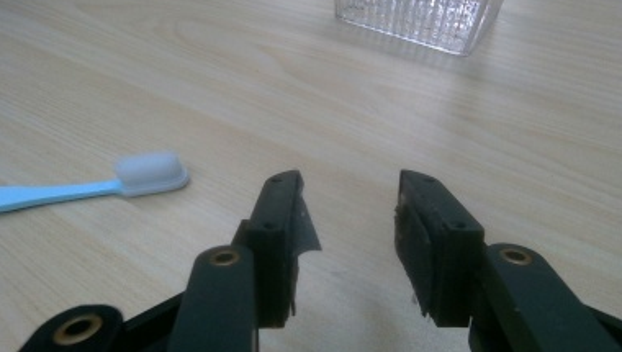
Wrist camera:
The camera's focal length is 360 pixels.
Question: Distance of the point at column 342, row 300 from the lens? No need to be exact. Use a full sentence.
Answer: In this image, the depth of the point at column 342, row 300 is roughly 13 centimetres.

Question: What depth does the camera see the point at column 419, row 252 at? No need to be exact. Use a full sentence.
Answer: The photo places the point at column 419, row 252 at a depth of 8 centimetres.

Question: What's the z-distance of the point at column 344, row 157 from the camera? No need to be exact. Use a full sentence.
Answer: The z-distance from the camera to the point at column 344, row 157 is 18 centimetres.

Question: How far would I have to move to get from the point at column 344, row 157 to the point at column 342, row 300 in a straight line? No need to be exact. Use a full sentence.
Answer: Between the point at column 344, row 157 and the point at column 342, row 300, the distance is 7 centimetres.

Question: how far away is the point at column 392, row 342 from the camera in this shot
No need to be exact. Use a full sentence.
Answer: The point at column 392, row 342 appears at a camera distance of 12 centimetres.

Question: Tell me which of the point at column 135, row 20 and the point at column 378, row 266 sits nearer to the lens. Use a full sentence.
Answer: For the point at column 135, row 20 versus the point at column 378, row 266, closer to the camera is the point at column 378, row 266.

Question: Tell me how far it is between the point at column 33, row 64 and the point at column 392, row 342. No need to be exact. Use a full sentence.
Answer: The point at column 392, row 342 lies at a distance from the point at column 33, row 64 of about 27 centimetres.

